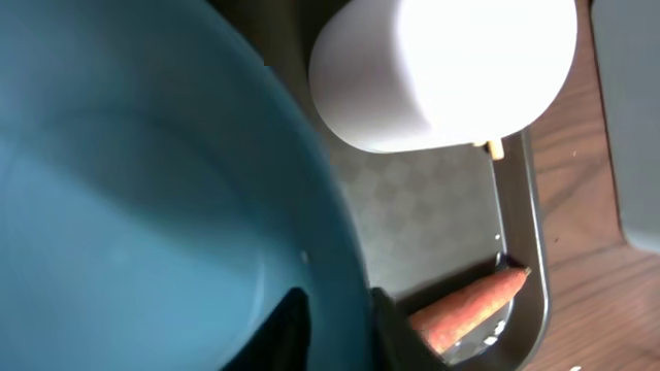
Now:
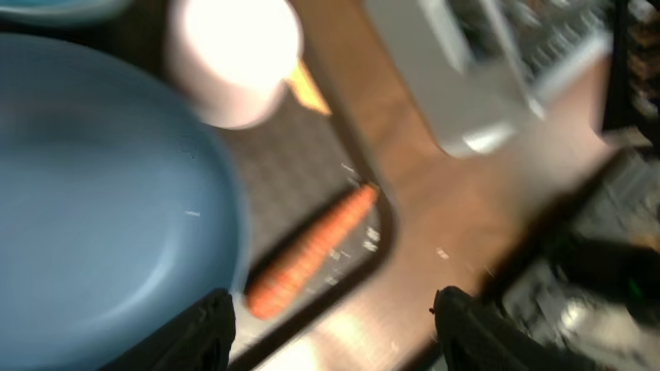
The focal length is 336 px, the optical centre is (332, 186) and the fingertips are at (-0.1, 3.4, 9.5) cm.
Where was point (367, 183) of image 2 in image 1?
[523, 269]
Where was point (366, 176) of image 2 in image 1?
[521, 258]
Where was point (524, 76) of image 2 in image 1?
out of view
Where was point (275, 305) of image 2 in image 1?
out of view
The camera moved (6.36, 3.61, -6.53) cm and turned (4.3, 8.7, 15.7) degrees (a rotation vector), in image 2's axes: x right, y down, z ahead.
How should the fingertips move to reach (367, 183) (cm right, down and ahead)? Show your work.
Same point in image 1: (523, 269)
Lens distortion: small
Without the rotation = (523, 269) rotated by (-4.3, -8.7, -15.7) degrees = (480, 243)
Shift in x = 480 − 367 = 113 px
Pixels from centre = 480 − 332 = 148 px
Depth = (focal length × move right − pixels from centre × move ahead) ÷ shift = (336 × 6.36 − 148 × (-6.53)) ÷ 113 = (2136.96 − (-966.44)) ÷ 113 = 3103.4 ÷ 113 = 27.5 cm
Right of the camera = (x − centre x) × depth ÷ focal length = (367 − 332) × 27.5 ÷ 336 = 2.9 cm
Down from the camera = (y − centre y) × depth ÷ focal length = (183 − 186) × 27.5 ÷ 336 = -0.2 cm
Offset = (right, down, depth) − fingertips = (2.9, -0.2, 27.5) − (-0.1, 3.4, 9.5) = (3.0, -3.6, 18.0) cm
If I closed now, would that point be between the fingertips? no
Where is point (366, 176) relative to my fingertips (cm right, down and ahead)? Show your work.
Same point in image 1: (521, 258)
Lens distortion: small
Without the rotation = (521, 258) rotated by (-4.3, -8.7, -15.7) degrees = (476, 234)
Shift in x = 476 − 366 = 110 px
Pixels from centre = 476 − 332 = 144 px
Depth = (focal length × move right − pixels from centre × move ahead) ÷ shift = (336 × 6.36 − 144 × (-6.53)) ÷ 110 = (2136.96 − (-940.32)) ÷ 110 = 3077.28 ÷ 110 = 28.0 cm
Right of the camera = (x − centre x) × depth ÷ focal length = (366 − 332) × 28.0 ÷ 336 = 2.8 cm
Down from the camera = (y − centre y) × depth ÷ focal length = (176 − 186) × 28.0 ÷ 336 = -0.8 cm
Offset = (right, down, depth) − fingertips = (2.8, -0.8, 28.0) − (-0.1, 3.4, 9.5) = (2.9, -4.2, 18.5) cm
If I closed now, would that point be between the fingertips? no
